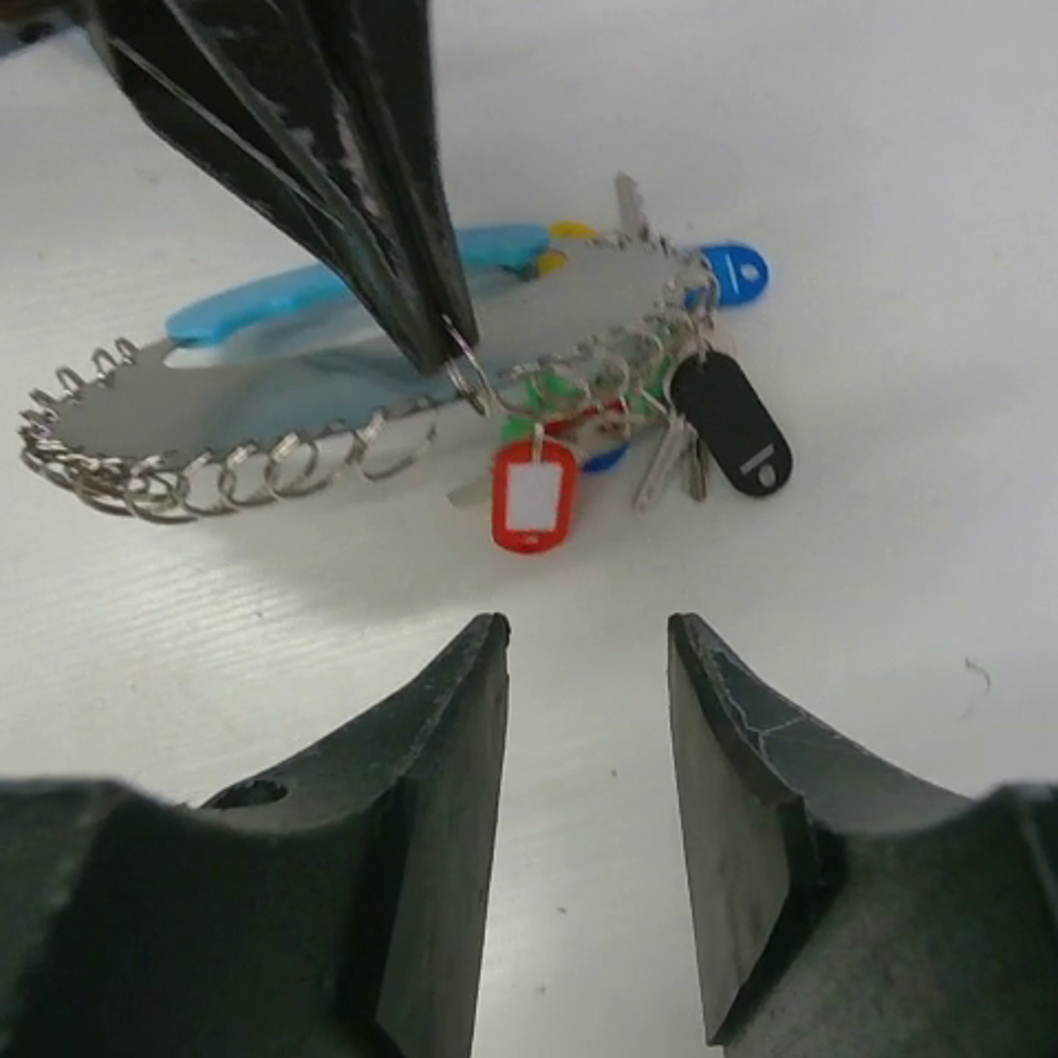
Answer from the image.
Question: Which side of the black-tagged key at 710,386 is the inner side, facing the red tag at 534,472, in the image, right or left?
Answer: left

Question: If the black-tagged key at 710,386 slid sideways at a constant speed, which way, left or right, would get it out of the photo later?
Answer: left

